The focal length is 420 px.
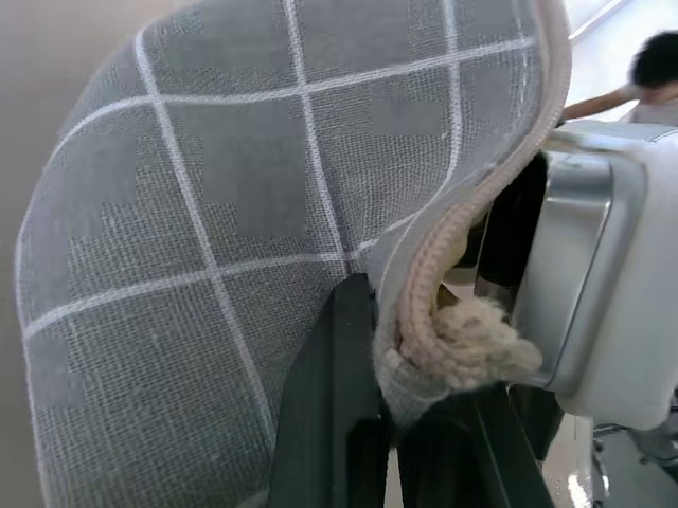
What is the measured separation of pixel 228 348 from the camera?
81 millimetres

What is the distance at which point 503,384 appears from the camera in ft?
0.205

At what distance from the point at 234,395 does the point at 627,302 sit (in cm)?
7.1

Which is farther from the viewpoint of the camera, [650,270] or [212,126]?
[212,126]

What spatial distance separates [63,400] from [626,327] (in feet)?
0.320

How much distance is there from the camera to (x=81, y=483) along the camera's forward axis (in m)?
0.069

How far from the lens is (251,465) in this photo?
0.077 metres

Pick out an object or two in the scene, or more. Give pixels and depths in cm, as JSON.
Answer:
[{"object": "grey plaid pouch", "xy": [212, 266], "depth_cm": 8.5}]

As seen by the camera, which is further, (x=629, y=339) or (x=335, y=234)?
(x=335, y=234)

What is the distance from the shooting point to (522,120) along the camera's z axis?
8.3cm

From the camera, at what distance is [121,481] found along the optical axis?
2.72 inches

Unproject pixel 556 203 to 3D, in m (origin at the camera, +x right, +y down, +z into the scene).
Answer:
(0.038, -0.009, 0.073)

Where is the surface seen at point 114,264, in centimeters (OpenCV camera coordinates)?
(-4.2, 0.1, 7.9)

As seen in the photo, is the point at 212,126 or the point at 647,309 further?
the point at 212,126

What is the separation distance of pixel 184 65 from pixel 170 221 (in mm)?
40

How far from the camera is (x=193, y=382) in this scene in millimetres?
76

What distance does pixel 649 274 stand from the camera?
0.068m

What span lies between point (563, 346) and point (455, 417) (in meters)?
0.029
